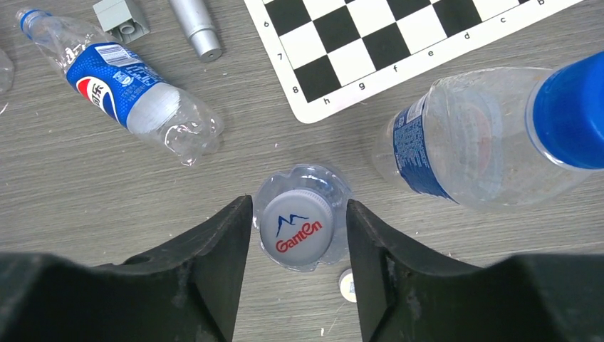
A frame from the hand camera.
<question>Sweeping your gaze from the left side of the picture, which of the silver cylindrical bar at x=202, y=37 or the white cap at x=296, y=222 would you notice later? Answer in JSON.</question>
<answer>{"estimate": "the white cap"}</answer>
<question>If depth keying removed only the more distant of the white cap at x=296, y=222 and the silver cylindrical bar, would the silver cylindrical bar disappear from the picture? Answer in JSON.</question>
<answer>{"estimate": "yes"}</answer>
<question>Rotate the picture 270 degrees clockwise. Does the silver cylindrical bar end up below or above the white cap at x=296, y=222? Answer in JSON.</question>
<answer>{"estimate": "below"}</answer>
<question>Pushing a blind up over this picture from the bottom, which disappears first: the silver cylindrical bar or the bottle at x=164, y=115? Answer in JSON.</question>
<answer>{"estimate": "the bottle"}</answer>
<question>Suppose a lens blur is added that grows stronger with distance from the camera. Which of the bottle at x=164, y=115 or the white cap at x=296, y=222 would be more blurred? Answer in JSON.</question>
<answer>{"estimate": "the bottle"}</answer>
